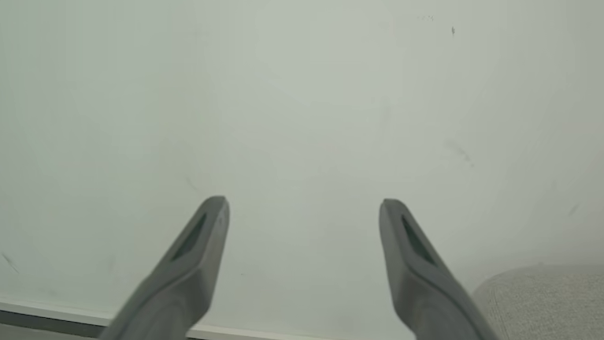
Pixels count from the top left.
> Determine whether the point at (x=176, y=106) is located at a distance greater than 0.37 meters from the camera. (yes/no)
yes
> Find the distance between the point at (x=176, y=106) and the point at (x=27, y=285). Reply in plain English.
It's about 0.59 meters.
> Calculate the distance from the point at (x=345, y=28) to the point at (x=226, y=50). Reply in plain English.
Estimated: 0.18 meters.
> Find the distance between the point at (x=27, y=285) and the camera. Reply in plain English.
About 0.84 meters.
